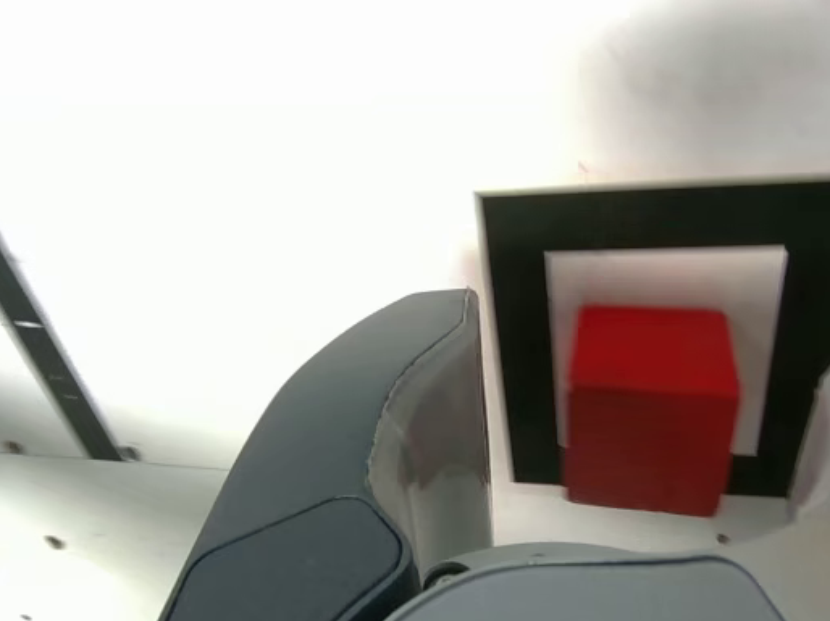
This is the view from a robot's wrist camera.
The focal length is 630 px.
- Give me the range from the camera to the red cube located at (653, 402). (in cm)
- ~15.0 cm
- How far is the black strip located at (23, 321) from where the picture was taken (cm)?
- ~23.6 cm
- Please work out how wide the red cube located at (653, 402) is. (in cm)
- ~4.0 cm
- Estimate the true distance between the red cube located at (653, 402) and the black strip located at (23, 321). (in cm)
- ~23.0 cm
